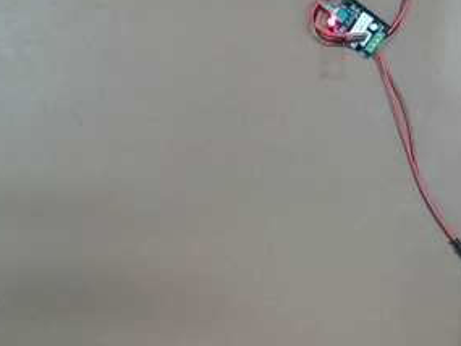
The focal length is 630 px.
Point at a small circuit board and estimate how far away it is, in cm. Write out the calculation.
Pixel: (351, 21)
Opposite edges: (335, 10), (379, 43)
Size in the image = sqrt((379 - 335)^2 + (43 - 10)^2) = 55 px
Physical size: about 4.9 cm
Depth = focal length * physical size / size in the image = 630 * 4.9 / 55 = 56.1 cm
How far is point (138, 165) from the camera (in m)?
0.58
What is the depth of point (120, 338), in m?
0.61
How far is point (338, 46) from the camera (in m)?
0.57
